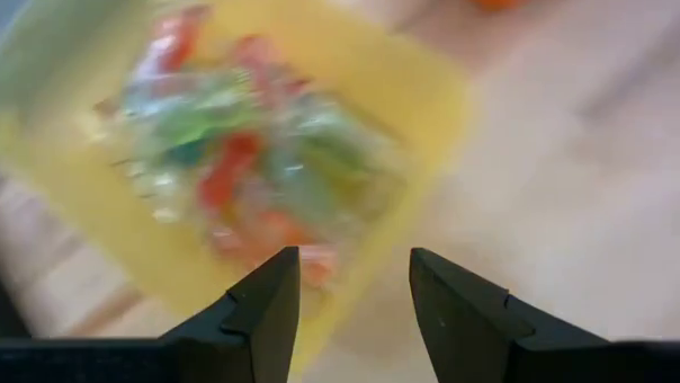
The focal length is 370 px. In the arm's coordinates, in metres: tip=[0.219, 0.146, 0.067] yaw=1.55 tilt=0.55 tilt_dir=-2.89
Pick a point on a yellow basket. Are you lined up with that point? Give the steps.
Yellow basket: at (57, 64)
Spot straight below the gripper: (368, 264)
Error right in the picture ≈ -0.190 m
Error up in the picture ≈ 0.123 m
Picture right, in the arm's axes = (cos(yaw), sin(yaw)) = (cos(1.55), sin(1.55)) = (0.021, 1.000)
Picture up, in the arm's axes = (-sin(yaw), cos(yaw)) = (-1.000, 0.021)
Move = error right · picture right + error up · picture up = -0.190 · (0.021, 1.000) + 0.123 · (-1.000, 0.021) = (-0.127, -0.187) m
Target = tip + move = (0.219, 0.146) + (-0.127, -0.187) = (0.092, -0.041) m
Length of the move = √((-0.127)² + (-0.187)²) = 0.226 m
Lined up (within 0.02 m)? 0.226 ≥ 0.02, so no
